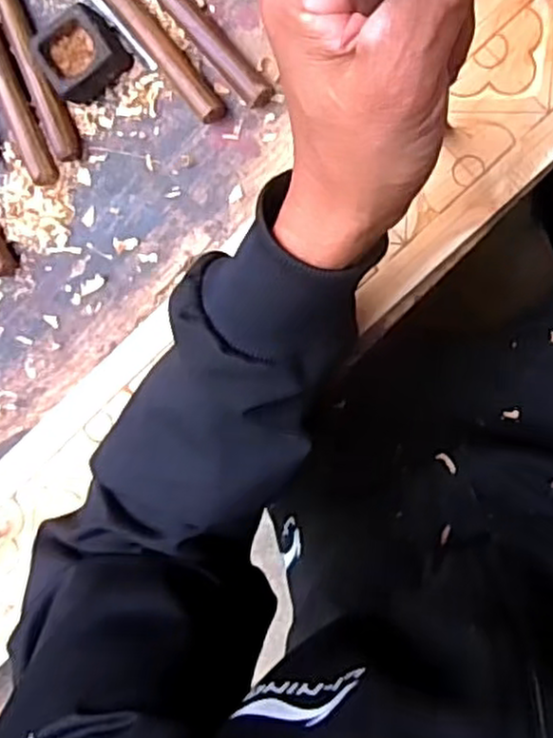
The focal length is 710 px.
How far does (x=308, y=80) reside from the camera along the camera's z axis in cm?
22.4

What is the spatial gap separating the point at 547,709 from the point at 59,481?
13.47 inches

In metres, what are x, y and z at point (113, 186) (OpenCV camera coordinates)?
(-0.109, -0.127, 0.481)

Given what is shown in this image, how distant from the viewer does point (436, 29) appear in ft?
0.646

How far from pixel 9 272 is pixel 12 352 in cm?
5.6

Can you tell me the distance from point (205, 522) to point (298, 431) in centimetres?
6.5

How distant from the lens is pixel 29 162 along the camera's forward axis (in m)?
0.483

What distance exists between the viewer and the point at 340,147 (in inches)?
9.22

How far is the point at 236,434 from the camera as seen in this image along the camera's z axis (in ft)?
1.082

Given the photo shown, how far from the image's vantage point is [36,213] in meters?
0.499

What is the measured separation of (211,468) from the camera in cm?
34.4

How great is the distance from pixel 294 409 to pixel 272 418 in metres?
0.011

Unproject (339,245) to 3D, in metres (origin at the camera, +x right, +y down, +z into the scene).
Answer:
(0.025, -0.049, 0.270)

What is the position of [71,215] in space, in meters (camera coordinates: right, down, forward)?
(-0.139, -0.109, 0.494)

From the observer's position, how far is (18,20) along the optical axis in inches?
18.41

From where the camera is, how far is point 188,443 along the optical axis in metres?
0.344

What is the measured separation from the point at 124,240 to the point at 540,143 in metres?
0.277
